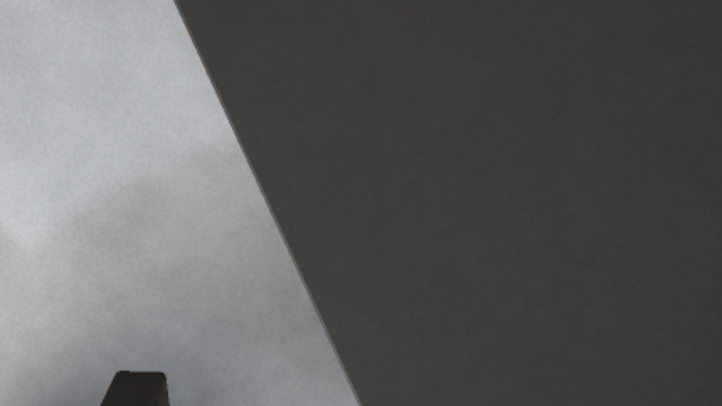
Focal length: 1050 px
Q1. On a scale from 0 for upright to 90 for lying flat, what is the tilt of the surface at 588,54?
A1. 90°

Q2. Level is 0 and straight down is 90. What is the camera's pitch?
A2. 80°

